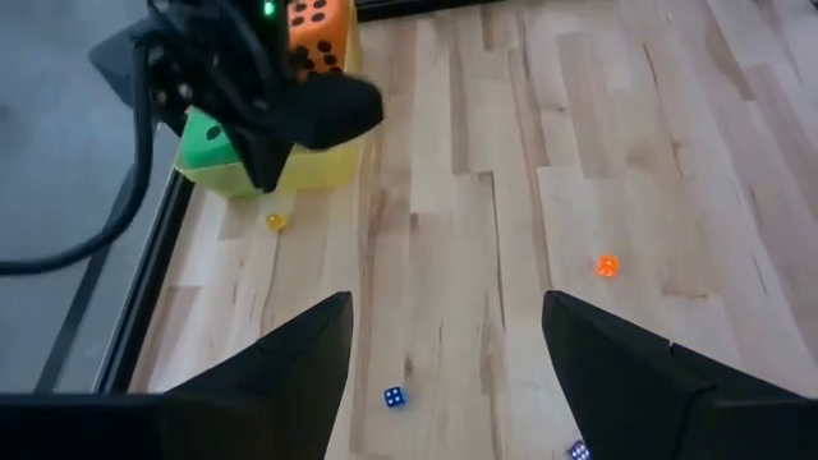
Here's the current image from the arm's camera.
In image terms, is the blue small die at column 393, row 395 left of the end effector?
Yes.
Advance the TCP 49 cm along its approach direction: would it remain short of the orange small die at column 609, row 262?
No.
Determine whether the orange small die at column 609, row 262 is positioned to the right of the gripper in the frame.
Yes.
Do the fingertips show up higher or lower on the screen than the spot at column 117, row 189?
Lower.
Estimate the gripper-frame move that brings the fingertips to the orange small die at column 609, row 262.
Right by 16.0 cm, down by 9.0 cm and forward by 23.2 cm.
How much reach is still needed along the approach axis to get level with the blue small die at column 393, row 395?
Around 17.5 cm.
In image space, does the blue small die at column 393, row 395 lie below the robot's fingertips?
Yes.
